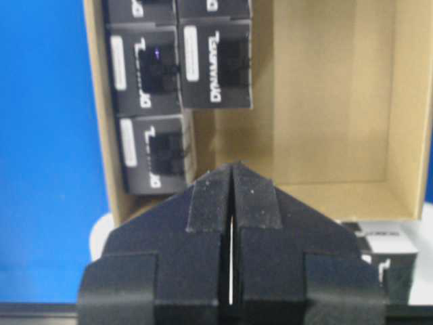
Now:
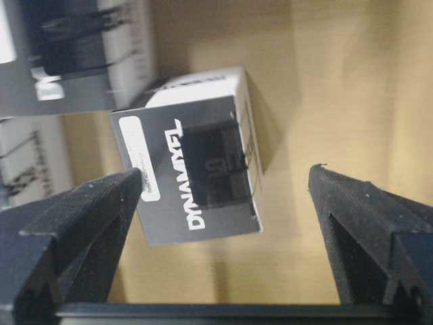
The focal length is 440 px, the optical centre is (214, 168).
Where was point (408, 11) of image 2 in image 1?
out of view
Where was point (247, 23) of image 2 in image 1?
out of view
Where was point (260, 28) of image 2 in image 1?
out of view
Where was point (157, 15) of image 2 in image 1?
out of view
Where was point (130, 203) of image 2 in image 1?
on the gripper
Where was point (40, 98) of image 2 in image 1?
[207, 8]
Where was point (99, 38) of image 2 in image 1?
out of view
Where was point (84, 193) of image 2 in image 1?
on the gripper
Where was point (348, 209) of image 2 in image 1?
on the gripper
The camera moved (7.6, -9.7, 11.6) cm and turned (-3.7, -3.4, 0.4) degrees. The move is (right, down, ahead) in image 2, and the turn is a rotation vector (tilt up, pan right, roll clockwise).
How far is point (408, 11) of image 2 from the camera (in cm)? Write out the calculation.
Match in image 1: out of view, so can't triangulate
Depth by eye ≈ 18.6 cm
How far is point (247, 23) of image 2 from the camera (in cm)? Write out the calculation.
Match in image 1: out of view, so can't triangulate
Depth by eye ≈ 19.6 cm
